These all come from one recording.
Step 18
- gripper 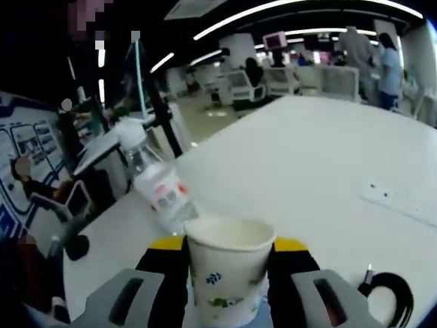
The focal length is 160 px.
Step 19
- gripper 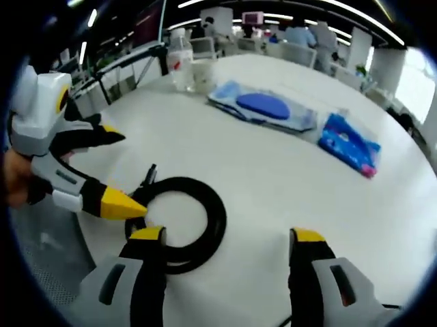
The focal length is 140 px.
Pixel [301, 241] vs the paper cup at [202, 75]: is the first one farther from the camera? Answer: no
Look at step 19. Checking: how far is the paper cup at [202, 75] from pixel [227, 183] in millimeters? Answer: 248mm
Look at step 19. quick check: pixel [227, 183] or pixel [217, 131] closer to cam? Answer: pixel [227, 183]
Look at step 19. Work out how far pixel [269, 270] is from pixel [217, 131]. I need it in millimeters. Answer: 200mm
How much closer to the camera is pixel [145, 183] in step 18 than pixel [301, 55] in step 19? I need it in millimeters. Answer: 965mm
